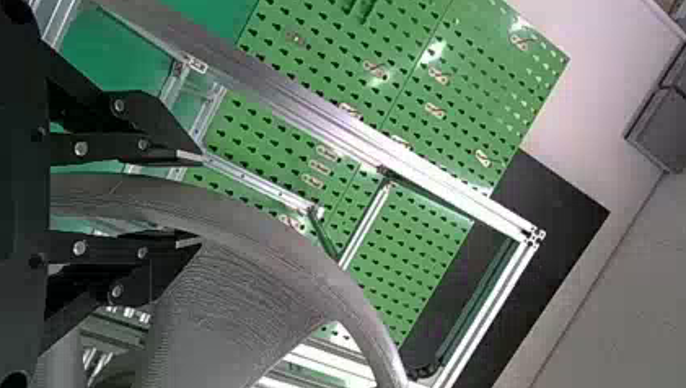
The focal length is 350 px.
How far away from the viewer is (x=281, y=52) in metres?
1.04

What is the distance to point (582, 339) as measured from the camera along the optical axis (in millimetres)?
1598

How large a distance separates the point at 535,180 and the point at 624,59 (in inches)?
25.36

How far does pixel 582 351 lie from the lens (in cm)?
158.3

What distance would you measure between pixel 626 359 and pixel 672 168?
87.4cm

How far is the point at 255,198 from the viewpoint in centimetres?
110.1

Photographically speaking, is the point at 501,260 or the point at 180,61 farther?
the point at 180,61

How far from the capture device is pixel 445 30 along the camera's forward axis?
3.726 feet

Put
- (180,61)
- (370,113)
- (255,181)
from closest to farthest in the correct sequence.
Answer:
(180,61), (255,181), (370,113)

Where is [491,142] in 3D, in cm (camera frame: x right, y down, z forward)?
(53.1, -18.4, 125.7)

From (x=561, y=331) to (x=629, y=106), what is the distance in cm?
106.0

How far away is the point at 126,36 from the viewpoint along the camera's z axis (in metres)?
0.40

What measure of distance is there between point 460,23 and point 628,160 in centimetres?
106.1

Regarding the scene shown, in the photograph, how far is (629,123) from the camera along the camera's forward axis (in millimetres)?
1521

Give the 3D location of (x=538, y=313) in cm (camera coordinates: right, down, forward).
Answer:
(87.8, 53.8, 156.5)

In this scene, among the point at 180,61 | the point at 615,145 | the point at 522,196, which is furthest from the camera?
the point at 615,145

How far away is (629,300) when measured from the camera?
152.5 centimetres

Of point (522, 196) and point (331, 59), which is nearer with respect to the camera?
point (331, 59)

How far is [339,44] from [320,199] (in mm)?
483

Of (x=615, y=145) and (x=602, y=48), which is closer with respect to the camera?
(x=602, y=48)

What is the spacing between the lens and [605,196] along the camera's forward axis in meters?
1.56

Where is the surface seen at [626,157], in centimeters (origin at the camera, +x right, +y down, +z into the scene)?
(126.0, -16.3, 155.1)

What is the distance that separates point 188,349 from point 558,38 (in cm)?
164.8
